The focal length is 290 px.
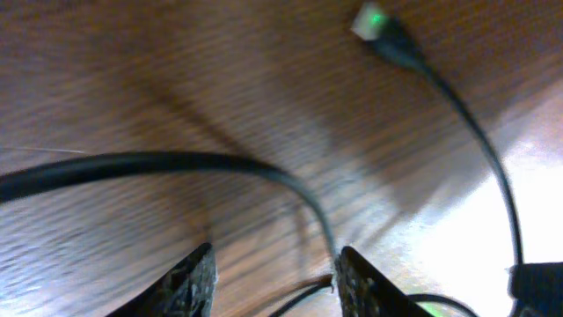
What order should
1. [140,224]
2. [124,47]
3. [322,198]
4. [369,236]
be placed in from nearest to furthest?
[124,47] < [140,224] < [322,198] < [369,236]

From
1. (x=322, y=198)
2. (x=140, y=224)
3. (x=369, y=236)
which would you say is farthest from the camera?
(x=369, y=236)

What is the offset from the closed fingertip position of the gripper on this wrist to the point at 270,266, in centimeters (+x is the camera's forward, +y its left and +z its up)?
(2.0, 0.4, -0.9)

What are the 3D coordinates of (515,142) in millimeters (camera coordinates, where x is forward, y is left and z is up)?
(154, -128, 9)

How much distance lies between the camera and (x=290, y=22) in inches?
2.97

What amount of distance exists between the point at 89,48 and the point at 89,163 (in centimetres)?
2.7

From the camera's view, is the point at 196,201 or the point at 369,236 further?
the point at 369,236

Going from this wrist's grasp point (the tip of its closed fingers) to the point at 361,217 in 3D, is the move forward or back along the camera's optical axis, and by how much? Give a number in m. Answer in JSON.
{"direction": "forward", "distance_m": 0.031}

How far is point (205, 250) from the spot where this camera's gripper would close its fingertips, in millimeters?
25

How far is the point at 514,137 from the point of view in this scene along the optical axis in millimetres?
151

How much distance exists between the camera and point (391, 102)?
103mm

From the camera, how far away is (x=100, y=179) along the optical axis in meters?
0.073

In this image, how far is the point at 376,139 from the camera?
0.355ft

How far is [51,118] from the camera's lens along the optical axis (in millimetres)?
63

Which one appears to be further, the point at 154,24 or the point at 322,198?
the point at 322,198

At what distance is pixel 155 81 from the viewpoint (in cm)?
6.8

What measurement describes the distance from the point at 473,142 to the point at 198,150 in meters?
0.129

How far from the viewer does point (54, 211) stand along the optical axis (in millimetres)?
71

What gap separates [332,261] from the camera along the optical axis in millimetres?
132

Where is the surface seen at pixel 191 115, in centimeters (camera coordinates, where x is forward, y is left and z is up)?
(7.5, 2.4, 1.1)

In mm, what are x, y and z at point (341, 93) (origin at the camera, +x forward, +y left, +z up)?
(92, -19, 21)

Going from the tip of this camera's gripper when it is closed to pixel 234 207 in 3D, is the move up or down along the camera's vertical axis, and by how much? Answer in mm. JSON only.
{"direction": "up", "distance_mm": 18}

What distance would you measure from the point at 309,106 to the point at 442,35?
5.5cm

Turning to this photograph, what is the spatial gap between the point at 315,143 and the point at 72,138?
6.8cm

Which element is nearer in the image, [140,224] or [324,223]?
[140,224]

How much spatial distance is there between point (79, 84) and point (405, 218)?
140 millimetres
